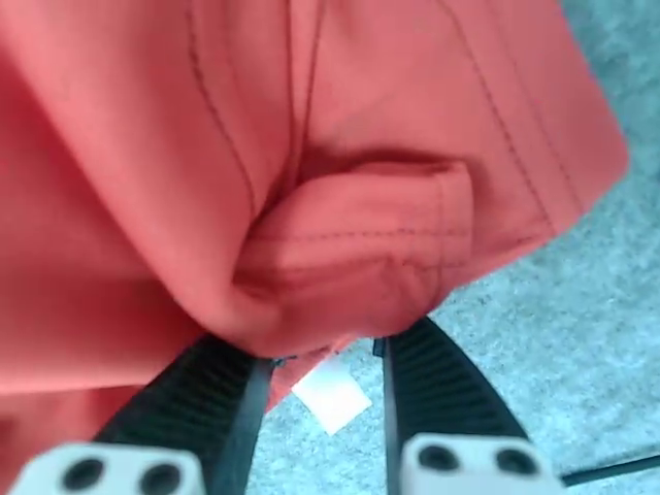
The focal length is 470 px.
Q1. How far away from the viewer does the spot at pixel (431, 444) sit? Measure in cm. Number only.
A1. 7.7

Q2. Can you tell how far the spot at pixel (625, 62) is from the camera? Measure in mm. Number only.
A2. 96

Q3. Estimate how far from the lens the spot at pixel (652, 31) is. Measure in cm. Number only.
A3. 9.3

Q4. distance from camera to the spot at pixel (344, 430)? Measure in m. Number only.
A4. 0.150

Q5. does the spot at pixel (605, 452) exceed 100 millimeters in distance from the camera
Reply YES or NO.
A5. YES

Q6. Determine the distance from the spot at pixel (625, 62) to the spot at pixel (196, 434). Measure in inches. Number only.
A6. 4.4

